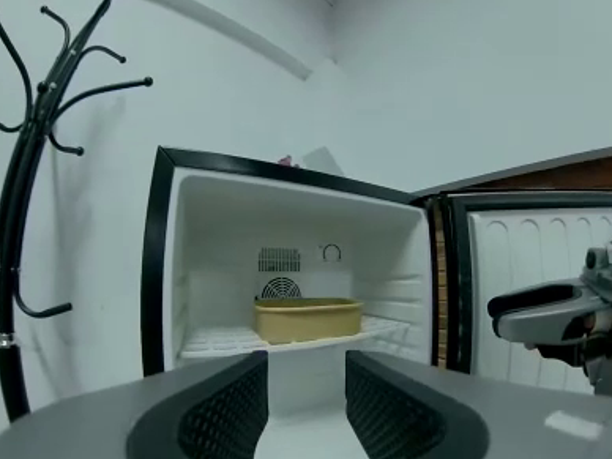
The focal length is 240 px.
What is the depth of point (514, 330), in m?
0.162
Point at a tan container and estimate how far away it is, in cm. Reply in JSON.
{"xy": [283, 320], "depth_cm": 29.9}
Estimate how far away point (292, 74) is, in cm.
100.5
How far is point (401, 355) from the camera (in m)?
0.387
